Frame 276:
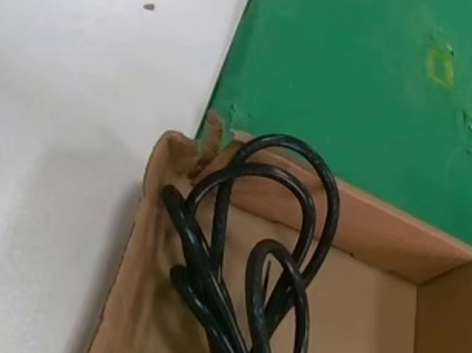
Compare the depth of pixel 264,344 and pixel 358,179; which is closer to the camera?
pixel 264,344
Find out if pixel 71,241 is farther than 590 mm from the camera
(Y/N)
N.
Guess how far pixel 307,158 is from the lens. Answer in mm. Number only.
311
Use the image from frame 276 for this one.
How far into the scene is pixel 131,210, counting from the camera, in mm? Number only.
330
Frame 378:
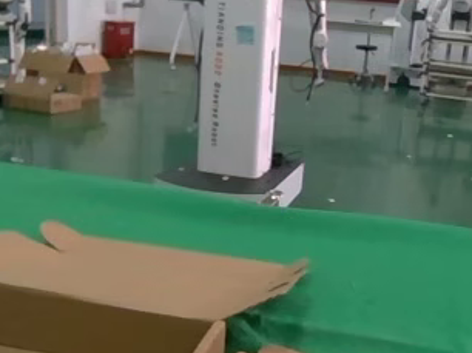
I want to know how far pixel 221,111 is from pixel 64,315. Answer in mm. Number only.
2186
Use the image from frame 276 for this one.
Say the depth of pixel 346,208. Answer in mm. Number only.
335
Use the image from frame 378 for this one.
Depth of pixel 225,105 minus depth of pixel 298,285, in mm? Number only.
2013
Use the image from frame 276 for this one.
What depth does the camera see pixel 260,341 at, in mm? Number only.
255
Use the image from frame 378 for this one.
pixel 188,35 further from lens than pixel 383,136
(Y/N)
Y.
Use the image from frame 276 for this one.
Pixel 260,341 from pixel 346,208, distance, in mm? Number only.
108
